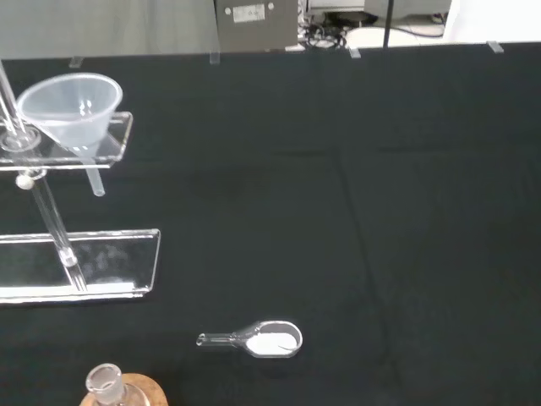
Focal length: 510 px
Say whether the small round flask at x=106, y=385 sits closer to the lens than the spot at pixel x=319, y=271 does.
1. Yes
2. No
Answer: 1
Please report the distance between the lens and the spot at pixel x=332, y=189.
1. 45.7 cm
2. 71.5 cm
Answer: 2
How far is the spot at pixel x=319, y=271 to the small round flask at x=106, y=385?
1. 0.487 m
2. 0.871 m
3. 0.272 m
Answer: 3
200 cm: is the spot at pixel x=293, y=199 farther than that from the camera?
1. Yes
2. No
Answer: 2
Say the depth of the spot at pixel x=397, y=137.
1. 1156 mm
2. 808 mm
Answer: 2
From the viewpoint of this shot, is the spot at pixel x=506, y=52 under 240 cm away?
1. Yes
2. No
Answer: 1
